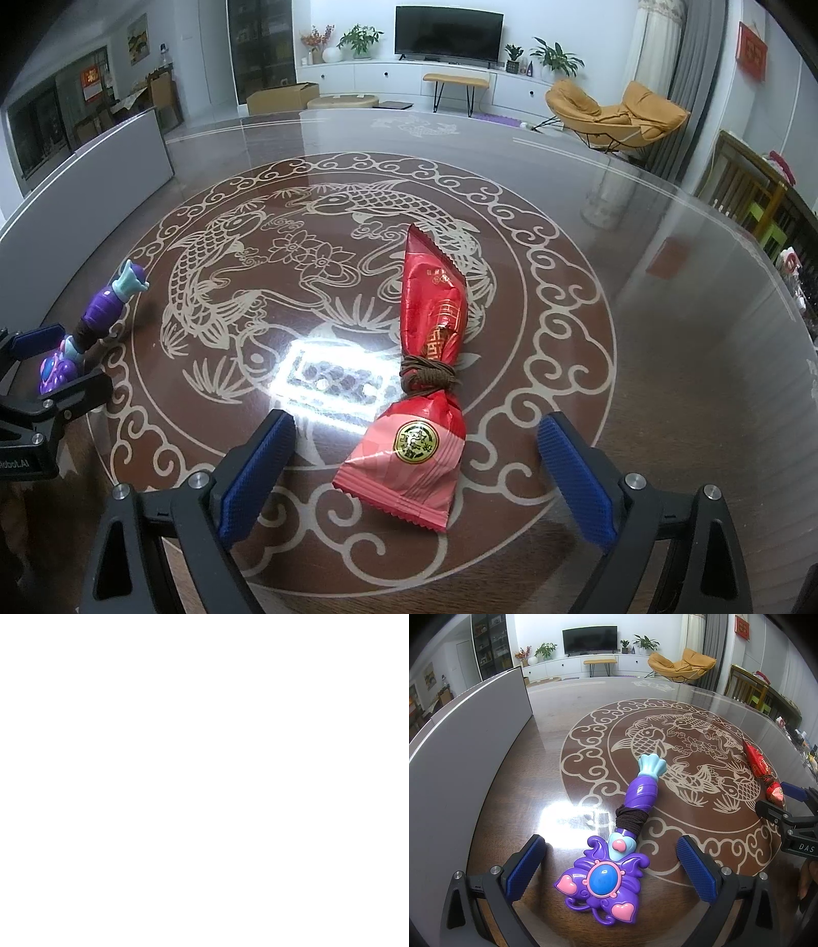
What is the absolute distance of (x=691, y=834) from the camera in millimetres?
123

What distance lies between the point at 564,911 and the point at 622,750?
0.18 meters

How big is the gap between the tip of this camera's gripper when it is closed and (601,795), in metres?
0.04

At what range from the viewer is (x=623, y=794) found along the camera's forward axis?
0.490 ft

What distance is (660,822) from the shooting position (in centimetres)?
13.2

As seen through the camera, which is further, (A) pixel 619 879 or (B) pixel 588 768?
(B) pixel 588 768

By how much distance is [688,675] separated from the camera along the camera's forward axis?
1251mm

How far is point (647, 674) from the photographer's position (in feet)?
6.55

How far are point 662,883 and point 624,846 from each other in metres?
0.05

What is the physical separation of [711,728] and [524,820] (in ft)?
1.04

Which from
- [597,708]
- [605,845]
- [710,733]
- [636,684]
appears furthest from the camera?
[636,684]

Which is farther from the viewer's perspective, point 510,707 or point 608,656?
point 608,656

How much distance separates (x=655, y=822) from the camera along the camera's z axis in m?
0.13

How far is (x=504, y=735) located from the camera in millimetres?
179

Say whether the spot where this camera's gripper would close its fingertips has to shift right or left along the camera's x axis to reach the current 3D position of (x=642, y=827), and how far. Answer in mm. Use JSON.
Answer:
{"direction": "right", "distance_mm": 23}

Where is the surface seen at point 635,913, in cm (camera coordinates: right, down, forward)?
(1.6, 7.4, 7.4)

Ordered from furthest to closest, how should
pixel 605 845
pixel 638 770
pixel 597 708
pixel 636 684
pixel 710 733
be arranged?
pixel 636 684
pixel 597 708
pixel 710 733
pixel 638 770
pixel 605 845

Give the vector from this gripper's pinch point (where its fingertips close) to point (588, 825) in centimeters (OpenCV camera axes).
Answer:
(-1.8, -0.5, 0.0)

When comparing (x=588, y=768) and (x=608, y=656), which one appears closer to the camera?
(x=588, y=768)

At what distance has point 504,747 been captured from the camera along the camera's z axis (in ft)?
0.60

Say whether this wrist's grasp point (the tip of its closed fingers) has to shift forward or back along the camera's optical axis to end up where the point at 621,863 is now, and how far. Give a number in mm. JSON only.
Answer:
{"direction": "back", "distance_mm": 37}

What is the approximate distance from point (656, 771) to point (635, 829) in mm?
51

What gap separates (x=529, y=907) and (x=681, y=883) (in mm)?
123

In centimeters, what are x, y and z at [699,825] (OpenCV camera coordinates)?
(8.3, 3.2, 12.7)

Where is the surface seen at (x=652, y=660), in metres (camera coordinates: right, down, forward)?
(0.516, -1.577, 1.376)

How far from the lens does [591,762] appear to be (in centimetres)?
17.4

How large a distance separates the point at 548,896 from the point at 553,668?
289.3cm
